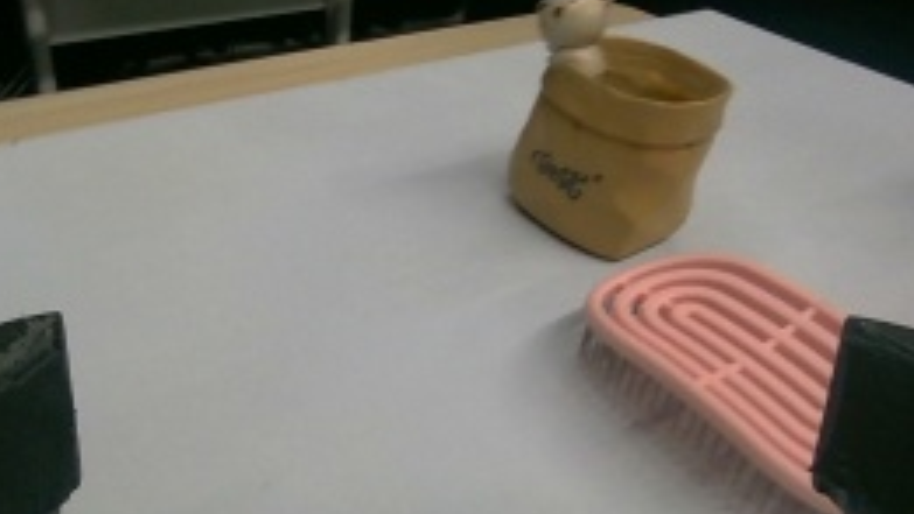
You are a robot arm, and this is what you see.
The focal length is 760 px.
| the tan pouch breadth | 76 mm |
